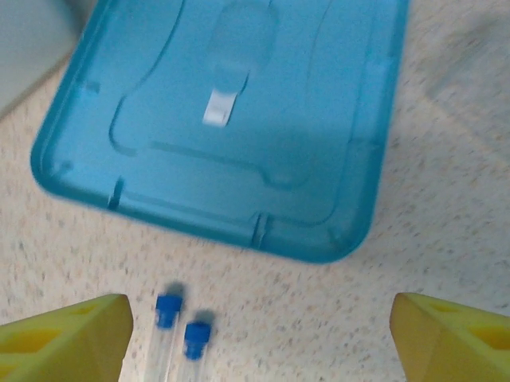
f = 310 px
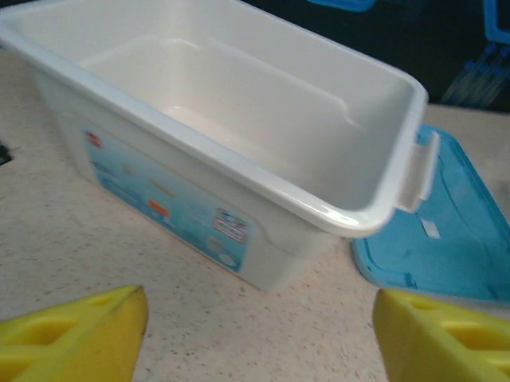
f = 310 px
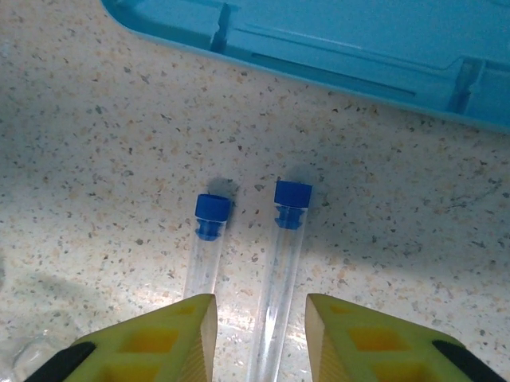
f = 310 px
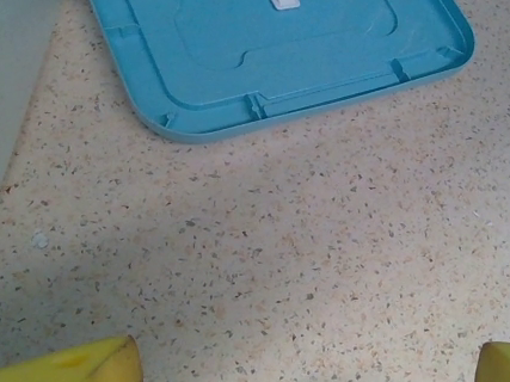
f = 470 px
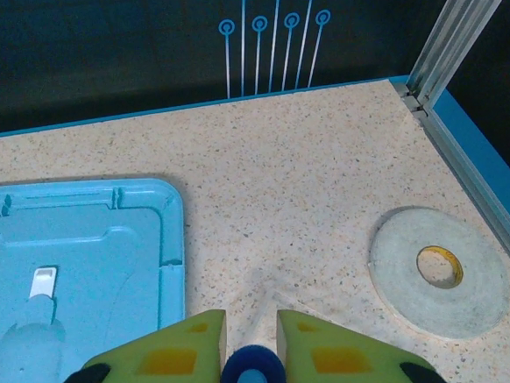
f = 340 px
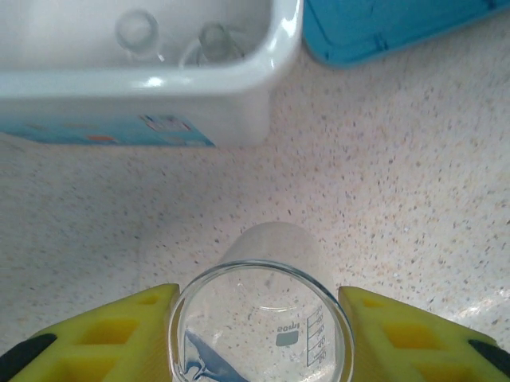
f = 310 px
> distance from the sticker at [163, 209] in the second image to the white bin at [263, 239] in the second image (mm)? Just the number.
113
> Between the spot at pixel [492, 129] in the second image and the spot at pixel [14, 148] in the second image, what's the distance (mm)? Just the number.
843
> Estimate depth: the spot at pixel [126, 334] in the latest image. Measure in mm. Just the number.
70
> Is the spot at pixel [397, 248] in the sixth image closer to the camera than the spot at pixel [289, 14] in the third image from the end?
yes
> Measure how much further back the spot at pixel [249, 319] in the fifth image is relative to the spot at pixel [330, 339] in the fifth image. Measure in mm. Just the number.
216
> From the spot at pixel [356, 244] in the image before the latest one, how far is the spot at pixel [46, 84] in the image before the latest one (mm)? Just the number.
369
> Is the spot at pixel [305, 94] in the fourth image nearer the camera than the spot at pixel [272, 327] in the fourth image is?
no
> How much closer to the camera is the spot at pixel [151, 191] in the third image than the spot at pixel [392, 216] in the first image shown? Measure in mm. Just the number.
54
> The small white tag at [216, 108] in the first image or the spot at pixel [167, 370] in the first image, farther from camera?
small white tag at [216, 108] in the first image
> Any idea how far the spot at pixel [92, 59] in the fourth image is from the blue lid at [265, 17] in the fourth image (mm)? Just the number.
113
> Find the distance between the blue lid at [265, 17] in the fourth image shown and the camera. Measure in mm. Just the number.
312
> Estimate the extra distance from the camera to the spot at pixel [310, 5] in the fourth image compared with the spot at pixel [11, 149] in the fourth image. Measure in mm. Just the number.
78
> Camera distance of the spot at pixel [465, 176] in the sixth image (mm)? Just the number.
275
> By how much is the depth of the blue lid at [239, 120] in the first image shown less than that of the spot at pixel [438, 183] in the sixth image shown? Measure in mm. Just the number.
42
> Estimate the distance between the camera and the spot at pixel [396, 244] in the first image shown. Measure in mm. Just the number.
211
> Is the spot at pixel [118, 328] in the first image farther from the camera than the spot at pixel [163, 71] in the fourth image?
no
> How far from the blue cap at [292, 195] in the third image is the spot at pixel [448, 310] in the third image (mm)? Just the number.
83
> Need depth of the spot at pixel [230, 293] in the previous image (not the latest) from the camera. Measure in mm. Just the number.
299
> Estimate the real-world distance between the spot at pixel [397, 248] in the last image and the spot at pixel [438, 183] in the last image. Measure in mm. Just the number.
70
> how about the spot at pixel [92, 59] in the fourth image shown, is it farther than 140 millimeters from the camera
yes
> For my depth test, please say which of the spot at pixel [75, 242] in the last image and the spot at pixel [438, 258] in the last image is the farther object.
spot at pixel [75, 242] in the last image
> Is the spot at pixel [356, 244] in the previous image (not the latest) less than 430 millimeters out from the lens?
yes
